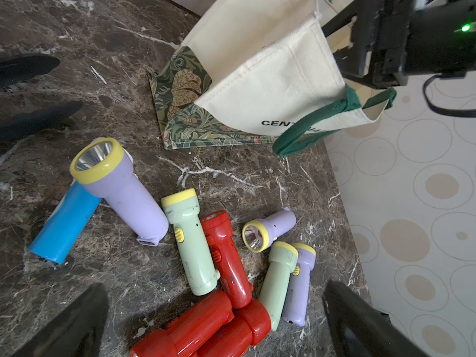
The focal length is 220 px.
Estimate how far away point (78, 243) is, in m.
0.23
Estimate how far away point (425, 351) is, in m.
0.57
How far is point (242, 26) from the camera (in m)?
0.25
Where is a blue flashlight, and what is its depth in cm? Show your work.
Position in the image: (64, 225)
Edges: (51, 216), (79, 234)
Apparent size = √((79 - 51)² + (234 - 216)²) = 33 px
True size ≈ 2.8 cm
Distance from the camera = focal length · true size / apparent size = 220 · 2.8 / 33 = 18.7 cm
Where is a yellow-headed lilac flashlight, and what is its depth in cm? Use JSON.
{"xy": [123, 198], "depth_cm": 20.8}
